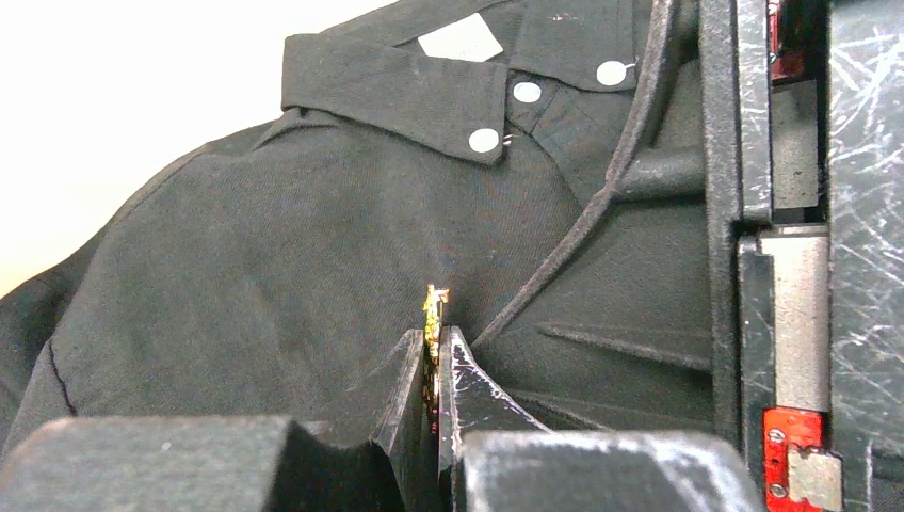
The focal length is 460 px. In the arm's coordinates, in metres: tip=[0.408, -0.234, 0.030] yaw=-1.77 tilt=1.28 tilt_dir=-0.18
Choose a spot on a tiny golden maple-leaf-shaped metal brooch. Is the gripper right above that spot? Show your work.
Tiny golden maple-leaf-shaped metal brooch: pixel (437, 296)
Where the gripper would land: (435, 339)
Offset right in the image ≈ 0.002 m
Offset up in the image ≈ 0.011 m
Image right, in the arm's axes = (cos(yaw), sin(yaw)) = (cos(-1.77), sin(-1.77)) = (-0.198, -0.980)
Image up, in the arm's axes = (-sin(yaw), cos(yaw)) = (0.980, -0.198)
Move = offset right × image right + offset up × image up = 0.002 × (-0.198, -0.980) + 0.011 × (0.980, -0.198) = (0.010, -0.004) m
Target = tip + move = (0.408, -0.234) + (0.010, -0.004) = (0.418, -0.238) m
Length of the move = √(0.010² + (-0.004)²) = 0.011 m
Lined up (within 0.02 m)? 0.011 < 0.02, so yes
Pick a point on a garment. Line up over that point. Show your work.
Garment: pixel (237, 299)
Where the gripper would land: (435, 339)
Offset right in the image ≈ -0.068 m
Offset up in the image ≈ 0.015 m
Image right, in the arm's axes = (cos(yaw), sin(yaw)) = (cos(-1.77), sin(-1.77)) = (-0.198, -0.980)
Image up, in the arm's axes = (-sin(yaw), cos(yaw)) = (0.980, -0.198)
Move = offset right × image right + offset up × image up = -0.068 × (-0.198, -0.980) + 0.015 × (0.980, -0.198) = (0.028, 0.064) m
Target = tip + move = (0.408, -0.234) + (0.028, 0.064) = (0.436, -0.170) m
Length of the move = √(0.028² + 0.064²) = 0.070 m
Already lined up (within 0.02 m)? 0.070 ≥ 0.02, so no
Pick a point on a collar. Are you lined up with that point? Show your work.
Collar: pixel (431, 98)
Where the gripper would land: (435, 339)
Offset right in the image ≈ -0.003 m
Offset up in the image ≈ 0.102 m
Image right, in the arm's axes = (cos(yaw), sin(yaw)) = (cos(-1.77), sin(-1.77)) = (-0.198, -0.980)
Image up, in the arm's axes = (-sin(yaw), cos(yaw)) = (0.980, -0.198)
Move = offset right × image right + offset up × image up = -0.003 × (-0.198, -0.980) + 0.102 × (0.980, -0.198) = (0.101, -0.017) m
Target = tip + move = (0.408, -0.234) + (0.101, -0.017) = (0.509, -0.251) m
Length of the move = √(0.101² + (-0.017)²) = 0.102 m
Lined up (within 0.02 m)? 0.102 ≥ 0.02, so no
